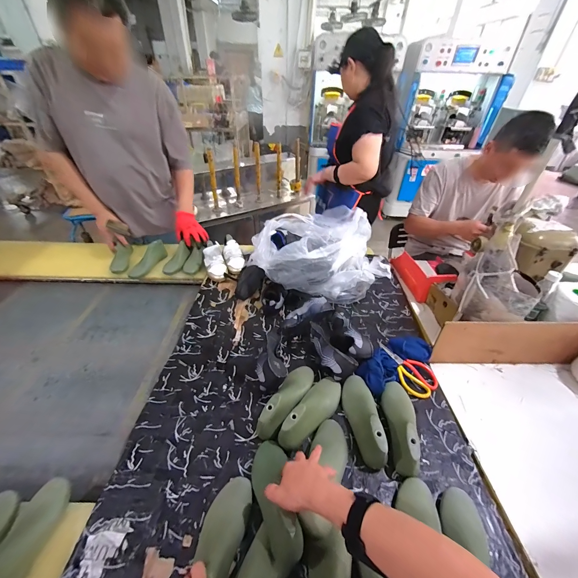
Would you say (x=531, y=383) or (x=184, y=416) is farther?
(x=531, y=383)

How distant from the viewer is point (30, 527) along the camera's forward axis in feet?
1.564

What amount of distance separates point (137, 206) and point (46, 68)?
1.642 feet

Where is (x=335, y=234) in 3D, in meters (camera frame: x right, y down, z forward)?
(0.157, -0.185, 0.912)

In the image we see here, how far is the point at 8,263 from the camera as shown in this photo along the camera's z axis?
1.074 metres

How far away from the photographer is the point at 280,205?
1932 millimetres

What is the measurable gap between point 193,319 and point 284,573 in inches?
26.46

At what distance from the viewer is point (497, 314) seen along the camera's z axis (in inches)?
29.70

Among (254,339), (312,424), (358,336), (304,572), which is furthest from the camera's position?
(254,339)

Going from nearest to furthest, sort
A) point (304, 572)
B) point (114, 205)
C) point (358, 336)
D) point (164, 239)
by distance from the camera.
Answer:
point (304, 572), point (358, 336), point (114, 205), point (164, 239)

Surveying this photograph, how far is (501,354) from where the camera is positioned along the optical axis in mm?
797

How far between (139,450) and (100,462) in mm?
133

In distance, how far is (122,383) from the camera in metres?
0.778

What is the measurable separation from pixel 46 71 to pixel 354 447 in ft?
4.994

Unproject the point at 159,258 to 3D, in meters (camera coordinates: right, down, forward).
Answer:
(-0.548, -0.128, 1.142)

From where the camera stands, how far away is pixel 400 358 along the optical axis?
0.770 meters

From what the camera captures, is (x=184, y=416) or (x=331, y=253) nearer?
(x=184, y=416)

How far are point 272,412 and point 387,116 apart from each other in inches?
49.42

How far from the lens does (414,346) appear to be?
2.565ft

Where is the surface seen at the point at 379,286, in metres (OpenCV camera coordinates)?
(0.358, -0.010, 1.064)

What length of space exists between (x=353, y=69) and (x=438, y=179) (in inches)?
25.31

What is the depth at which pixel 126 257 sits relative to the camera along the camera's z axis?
116.6 centimetres
